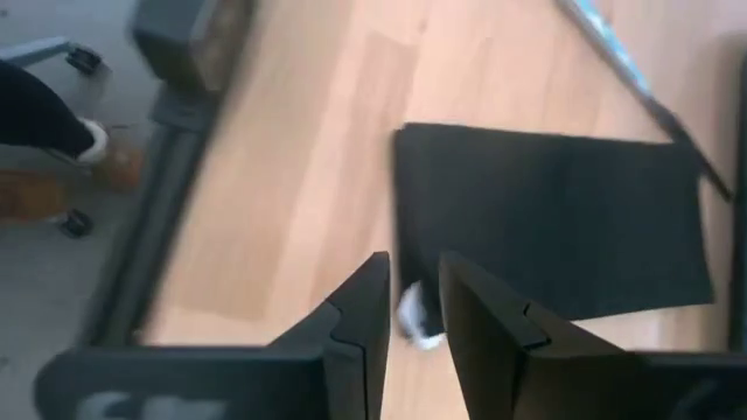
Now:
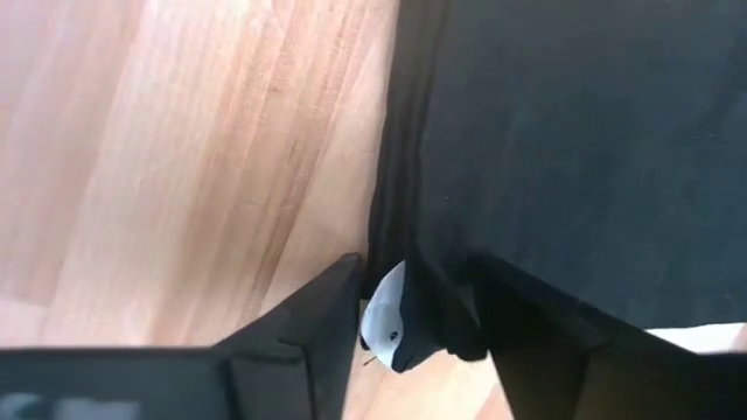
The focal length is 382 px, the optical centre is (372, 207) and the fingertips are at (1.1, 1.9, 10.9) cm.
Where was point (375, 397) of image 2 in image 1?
[419, 380]
